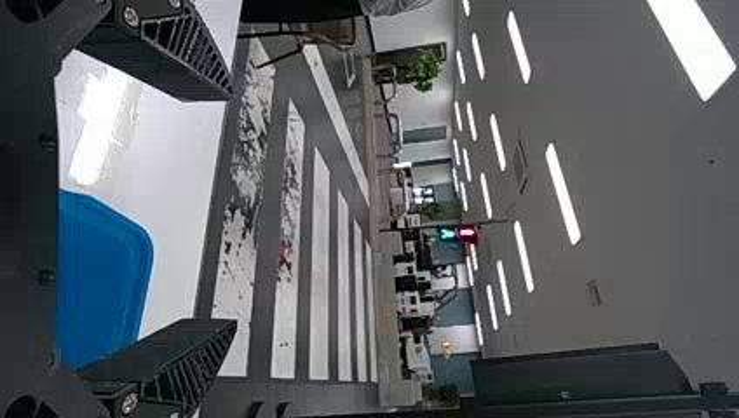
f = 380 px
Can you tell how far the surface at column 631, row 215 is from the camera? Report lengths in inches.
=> 121.5 inches
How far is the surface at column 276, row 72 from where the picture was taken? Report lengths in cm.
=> 309.4 centimeters
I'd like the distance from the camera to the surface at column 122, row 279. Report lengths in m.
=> 0.300 meters
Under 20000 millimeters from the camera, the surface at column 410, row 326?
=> Yep
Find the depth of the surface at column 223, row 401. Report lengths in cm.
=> 182.9 centimeters
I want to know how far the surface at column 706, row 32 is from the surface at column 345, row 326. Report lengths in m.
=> 3.974 meters
